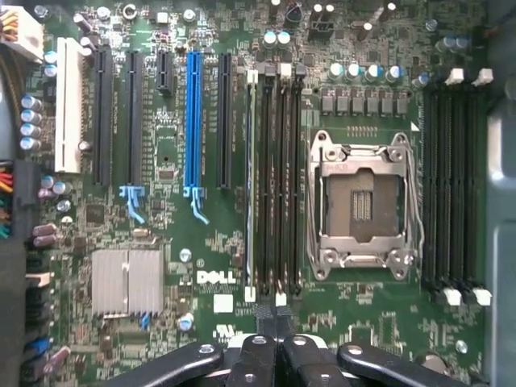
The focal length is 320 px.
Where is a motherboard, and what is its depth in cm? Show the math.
Pixel: (243, 156)
Edge pixels: (37, 193), (484, 193)
Size in the image = 484 - 37 = 447 px
True size ≈ 30.3 cm
Depth = focal length × true size / size in the image = 320 × 30.3 / 447 = 21.7 cm
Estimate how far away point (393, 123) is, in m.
0.222
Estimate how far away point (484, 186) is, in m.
0.224
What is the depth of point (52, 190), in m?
0.208
